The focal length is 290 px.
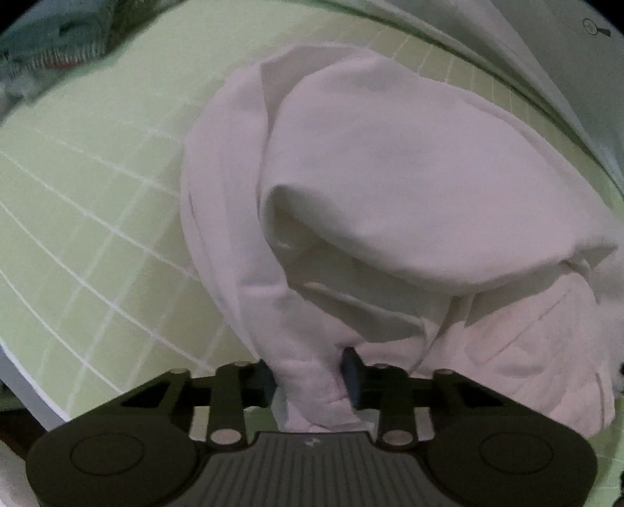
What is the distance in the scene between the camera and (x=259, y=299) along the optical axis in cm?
11.0

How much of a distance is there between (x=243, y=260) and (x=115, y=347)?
0.132m

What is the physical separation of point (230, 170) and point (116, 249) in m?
0.131

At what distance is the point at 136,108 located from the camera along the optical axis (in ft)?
0.703

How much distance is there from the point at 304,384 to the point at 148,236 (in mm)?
155

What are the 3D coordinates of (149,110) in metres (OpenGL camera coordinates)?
(-0.162, 0.170, -0.215)

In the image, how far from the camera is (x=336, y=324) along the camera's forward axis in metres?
0.122

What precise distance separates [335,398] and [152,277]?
14.4 cm

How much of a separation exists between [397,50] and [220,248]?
39.6 cm

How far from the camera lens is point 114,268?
17.5 cm

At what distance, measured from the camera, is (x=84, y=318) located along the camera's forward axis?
0.162 metres

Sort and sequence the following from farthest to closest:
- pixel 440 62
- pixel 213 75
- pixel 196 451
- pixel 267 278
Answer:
pixel 440 62 > pixel 213 75 > pixel 267 278 > pixel 196 451

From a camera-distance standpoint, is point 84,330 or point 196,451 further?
point 84,330

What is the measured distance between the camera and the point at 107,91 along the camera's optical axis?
21.7 cm

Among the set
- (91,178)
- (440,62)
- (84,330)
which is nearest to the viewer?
(84,330)

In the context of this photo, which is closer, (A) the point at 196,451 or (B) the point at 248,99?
(A) the point at 196,451

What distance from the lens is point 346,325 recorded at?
12.4 centimetres

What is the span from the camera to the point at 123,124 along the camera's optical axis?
20.7 cm

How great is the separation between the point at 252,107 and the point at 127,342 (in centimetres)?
16.4

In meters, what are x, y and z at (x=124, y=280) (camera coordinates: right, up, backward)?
(-0.134, 0.001, -0.174)

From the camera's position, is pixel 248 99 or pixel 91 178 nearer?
pixel 248 99

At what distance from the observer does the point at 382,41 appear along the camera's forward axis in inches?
11.83

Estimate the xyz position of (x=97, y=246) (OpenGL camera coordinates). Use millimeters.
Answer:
(-166, 27, -176)
